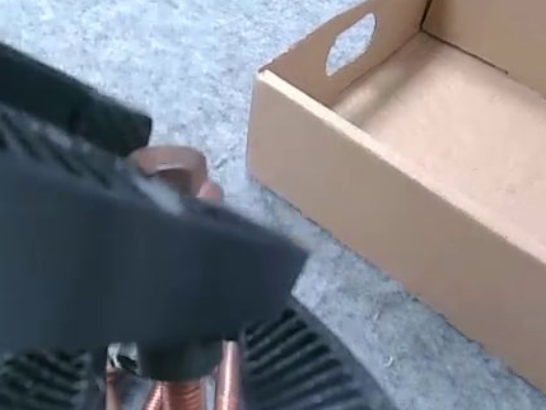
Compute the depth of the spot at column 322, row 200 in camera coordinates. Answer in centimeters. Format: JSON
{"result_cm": 26.7}
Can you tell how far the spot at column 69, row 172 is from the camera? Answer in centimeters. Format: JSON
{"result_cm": 7.3}
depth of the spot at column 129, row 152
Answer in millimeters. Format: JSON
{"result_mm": 116}
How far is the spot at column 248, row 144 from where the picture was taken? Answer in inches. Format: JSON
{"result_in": 11.0}
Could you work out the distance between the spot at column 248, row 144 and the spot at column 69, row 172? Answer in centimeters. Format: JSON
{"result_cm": 21.0}
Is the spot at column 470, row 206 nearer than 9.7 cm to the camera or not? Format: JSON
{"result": false}
